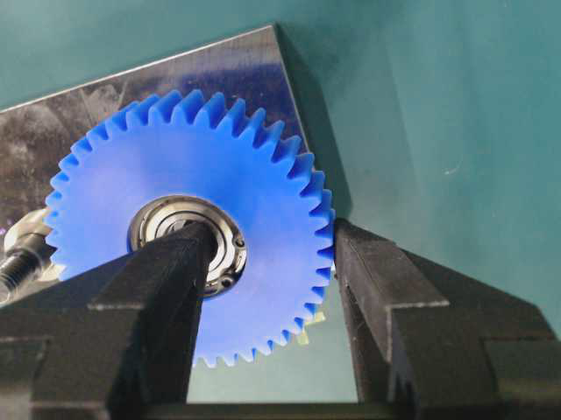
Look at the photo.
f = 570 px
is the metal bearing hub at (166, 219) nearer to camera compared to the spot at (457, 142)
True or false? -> True
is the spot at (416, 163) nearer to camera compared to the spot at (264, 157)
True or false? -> False
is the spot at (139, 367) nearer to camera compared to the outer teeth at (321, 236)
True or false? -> True
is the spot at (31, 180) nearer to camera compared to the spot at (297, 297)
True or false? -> False
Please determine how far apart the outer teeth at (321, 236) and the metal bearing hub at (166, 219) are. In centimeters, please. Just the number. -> 4.3
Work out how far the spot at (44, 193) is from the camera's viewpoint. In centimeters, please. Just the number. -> 23.3
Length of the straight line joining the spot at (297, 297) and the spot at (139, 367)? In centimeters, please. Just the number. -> 7.2
